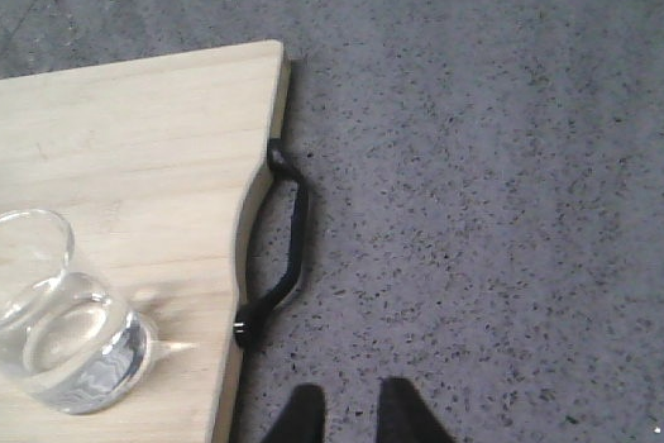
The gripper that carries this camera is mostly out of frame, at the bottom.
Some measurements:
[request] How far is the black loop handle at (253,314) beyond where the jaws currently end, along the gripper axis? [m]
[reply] 0.119 m
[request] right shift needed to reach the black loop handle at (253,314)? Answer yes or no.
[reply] no
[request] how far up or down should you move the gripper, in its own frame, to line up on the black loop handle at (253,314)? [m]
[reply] down by 0.034 m
